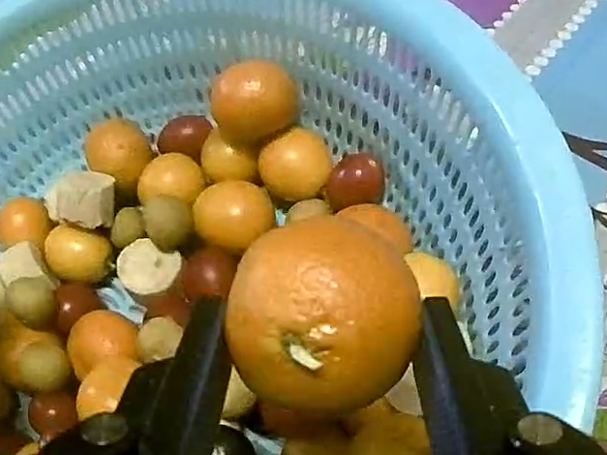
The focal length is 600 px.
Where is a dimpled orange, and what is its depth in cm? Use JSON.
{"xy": [323, 316], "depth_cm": 10.5}
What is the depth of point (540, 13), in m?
0.329
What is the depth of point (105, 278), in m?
0.297
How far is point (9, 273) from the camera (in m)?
0.270
